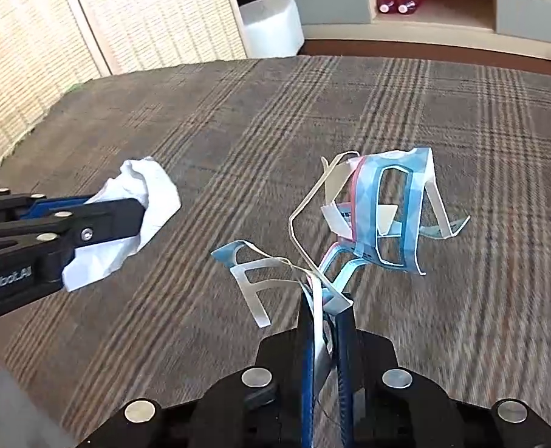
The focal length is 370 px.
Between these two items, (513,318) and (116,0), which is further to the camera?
(116,0)

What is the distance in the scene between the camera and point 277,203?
32.2 centimetres

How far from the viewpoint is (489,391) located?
0.175 meters

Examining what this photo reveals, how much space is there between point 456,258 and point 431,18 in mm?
1404

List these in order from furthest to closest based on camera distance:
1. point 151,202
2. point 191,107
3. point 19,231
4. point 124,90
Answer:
point 124,90
point 191,107
point 151,202
point 19,231

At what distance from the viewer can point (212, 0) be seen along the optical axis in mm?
1028

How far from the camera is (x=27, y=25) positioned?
690 millimetres

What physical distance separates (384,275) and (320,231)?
0.064 m

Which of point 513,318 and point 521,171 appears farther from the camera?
point 521,171

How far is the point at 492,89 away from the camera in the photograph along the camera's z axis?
1.182 feet

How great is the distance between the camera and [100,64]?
34.88 inches

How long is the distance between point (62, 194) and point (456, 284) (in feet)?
1.511

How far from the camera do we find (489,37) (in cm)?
112.7

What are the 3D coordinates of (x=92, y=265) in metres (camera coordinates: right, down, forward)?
(-0.090, 0.020, 0.167)

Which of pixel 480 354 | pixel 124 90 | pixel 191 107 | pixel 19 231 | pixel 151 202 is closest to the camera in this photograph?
pixel 19 231

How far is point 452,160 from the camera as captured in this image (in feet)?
0.990

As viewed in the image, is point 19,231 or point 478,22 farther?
point 478,22

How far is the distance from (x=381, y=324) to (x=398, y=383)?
163 mm

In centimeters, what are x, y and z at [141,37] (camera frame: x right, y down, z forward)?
(-40.0, -52.7, 93.8)

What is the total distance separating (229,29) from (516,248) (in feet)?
3.813

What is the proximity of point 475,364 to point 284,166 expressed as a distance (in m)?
0.241

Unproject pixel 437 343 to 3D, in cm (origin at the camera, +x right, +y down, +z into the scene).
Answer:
(9.7, 7.4, 20.6)

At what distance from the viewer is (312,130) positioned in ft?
1.251
